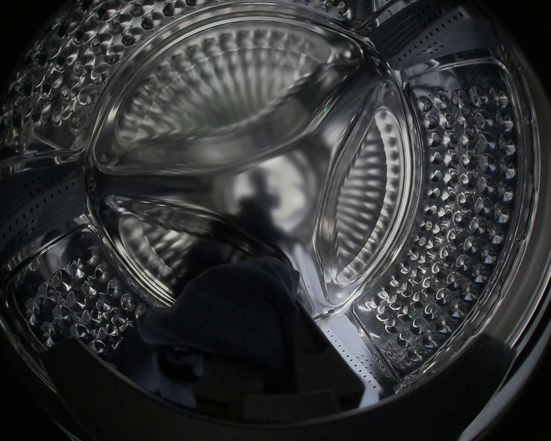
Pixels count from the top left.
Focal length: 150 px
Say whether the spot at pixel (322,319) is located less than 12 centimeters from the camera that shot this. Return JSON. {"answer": false}
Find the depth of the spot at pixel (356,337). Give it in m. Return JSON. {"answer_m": 0.186}
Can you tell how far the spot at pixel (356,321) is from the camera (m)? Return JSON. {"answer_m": 0.219}
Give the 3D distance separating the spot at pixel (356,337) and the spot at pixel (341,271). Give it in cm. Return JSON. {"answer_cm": 11.9}
